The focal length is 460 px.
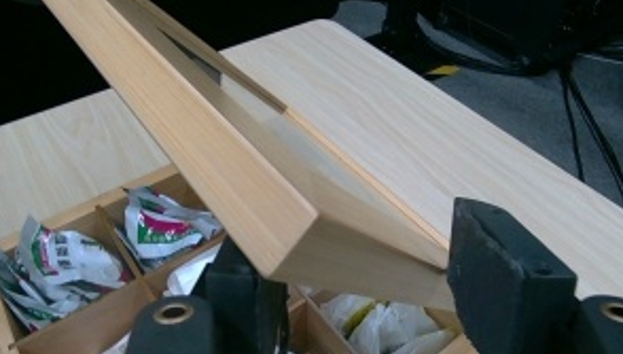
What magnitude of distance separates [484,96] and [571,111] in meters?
0.286

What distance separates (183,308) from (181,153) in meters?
0.024

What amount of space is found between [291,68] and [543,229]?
0.334 m

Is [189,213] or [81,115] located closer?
[189,213]

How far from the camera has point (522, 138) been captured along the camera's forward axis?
4.681ft

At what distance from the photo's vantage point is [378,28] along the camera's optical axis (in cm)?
182.8

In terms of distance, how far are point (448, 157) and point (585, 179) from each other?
1.075 metres

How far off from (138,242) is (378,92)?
12.77 inches

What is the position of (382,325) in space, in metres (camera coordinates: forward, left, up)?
(0.246, -0.039, -0.081)

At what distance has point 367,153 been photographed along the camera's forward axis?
45.5 centimetres

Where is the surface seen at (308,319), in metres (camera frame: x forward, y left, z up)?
(0.260, 0.002, -0.082)

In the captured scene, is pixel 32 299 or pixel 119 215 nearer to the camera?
pixel 32 299

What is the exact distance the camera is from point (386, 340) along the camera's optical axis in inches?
9.65

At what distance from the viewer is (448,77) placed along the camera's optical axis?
166.3 centimetres

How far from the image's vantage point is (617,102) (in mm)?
1559

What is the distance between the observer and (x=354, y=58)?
580 mm

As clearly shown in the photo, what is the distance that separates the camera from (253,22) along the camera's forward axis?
3.973ft

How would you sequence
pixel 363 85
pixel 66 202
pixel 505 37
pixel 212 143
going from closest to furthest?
pixel 212 143
pixel 66 202
pixel 363 85
pixel 505 37

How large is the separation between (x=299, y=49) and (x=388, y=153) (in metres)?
0.215

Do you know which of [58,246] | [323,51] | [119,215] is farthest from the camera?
[323,51]

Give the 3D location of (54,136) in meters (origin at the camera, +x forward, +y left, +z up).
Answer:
(0.475, 0.259, 0.040)

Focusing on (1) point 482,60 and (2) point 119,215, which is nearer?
(2) point 119,215

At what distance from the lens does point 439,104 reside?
512 millimetres
